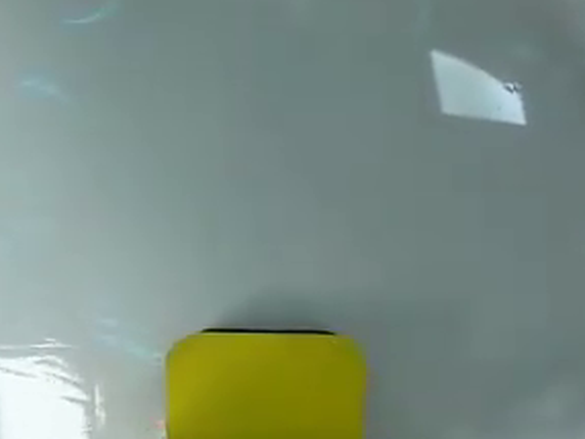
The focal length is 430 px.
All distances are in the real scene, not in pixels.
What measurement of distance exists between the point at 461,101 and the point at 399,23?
0.038m

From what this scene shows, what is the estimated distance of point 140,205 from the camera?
0.421 ft

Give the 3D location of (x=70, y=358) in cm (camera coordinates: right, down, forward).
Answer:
(-6.9, 4.2, 11.7)

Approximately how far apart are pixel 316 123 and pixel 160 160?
5.1 centimetres

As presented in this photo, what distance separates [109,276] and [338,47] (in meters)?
0.109

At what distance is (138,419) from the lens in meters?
0.115

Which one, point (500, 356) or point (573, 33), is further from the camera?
point (573, 33)

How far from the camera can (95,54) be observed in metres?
0.139

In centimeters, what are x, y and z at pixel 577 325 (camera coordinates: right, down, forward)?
(10.8, 3.6, 13.2)

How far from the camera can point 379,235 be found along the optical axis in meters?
0.132

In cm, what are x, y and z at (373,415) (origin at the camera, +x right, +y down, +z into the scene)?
(2.6, 5.9, 12.1)

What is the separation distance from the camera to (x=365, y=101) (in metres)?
0.141

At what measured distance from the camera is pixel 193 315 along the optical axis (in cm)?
12.3

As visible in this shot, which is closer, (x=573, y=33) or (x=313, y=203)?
(x=313, y=203)

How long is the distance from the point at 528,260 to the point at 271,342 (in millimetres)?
97

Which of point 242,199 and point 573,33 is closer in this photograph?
point 242,199

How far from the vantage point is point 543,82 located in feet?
0.497

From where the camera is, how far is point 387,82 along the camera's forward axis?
0.144 meters

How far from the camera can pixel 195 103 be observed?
0.137 meters

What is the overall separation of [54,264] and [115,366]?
3.9 centimetres

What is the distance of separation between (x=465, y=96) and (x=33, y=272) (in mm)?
162
